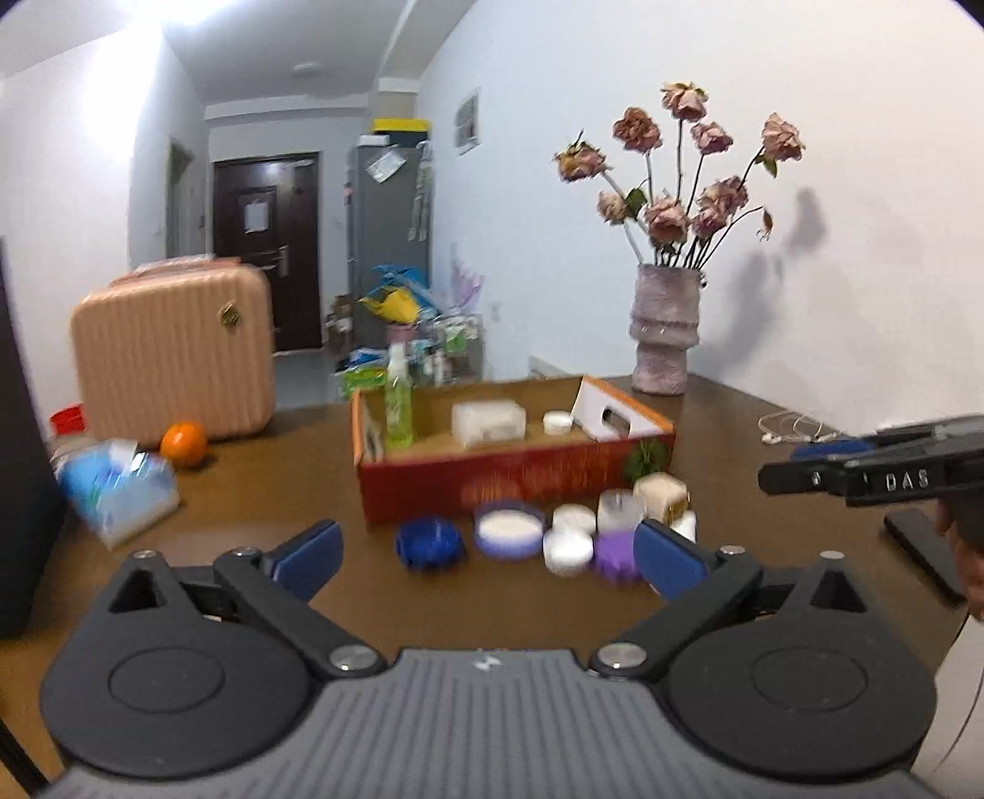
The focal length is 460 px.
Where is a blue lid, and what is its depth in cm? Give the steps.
Location: (428, 541)
Edges: (395, 547), (462, 540)
Size in the image = √((462 − 395)² + (547 − 540)²) = 67 px
True size ≈ 5.4 cm
Distance from the camera = focal length × true size / size in the image = 460 × 5.4 / 67 = 37.1 cm
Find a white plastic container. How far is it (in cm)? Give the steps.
Location: (488, 420)
Edges: (451, 426), (526, 420)
Size in the image = √((526 − 451)² + (426 − 420)²) = 75 px
True size ≈ 9.6 cm
Distance from the camera = focal length × true size / size in the image = 460 × 9.6 / 75 = 58.9 cm
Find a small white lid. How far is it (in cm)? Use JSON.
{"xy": [558, 421], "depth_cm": 63.0}
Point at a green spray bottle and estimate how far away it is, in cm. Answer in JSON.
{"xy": [398, 405], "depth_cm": 56.0}
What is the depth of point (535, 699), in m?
0.051
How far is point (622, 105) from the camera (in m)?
1.056
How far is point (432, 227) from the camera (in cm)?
294.4
